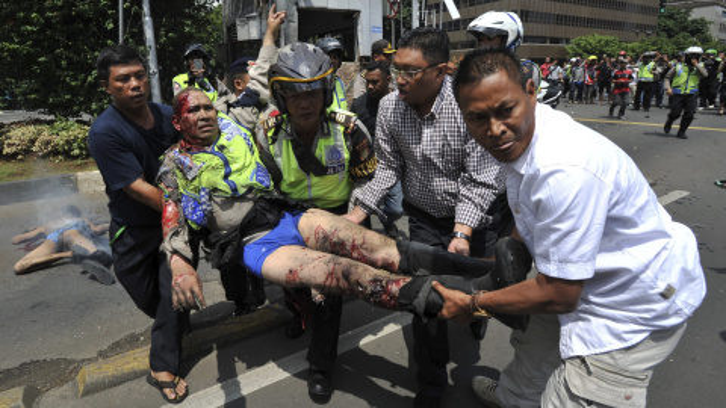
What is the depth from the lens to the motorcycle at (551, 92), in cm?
402.0
